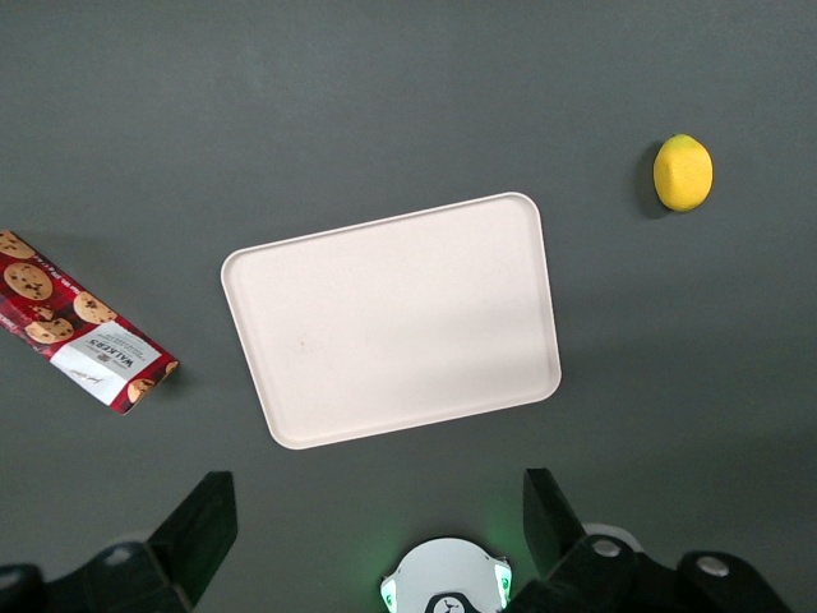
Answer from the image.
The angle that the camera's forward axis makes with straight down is 13 deg.
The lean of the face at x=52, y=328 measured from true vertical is 14 deg.
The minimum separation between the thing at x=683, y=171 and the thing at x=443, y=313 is 12.7 centimetres.
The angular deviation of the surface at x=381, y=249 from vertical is 90 deg.
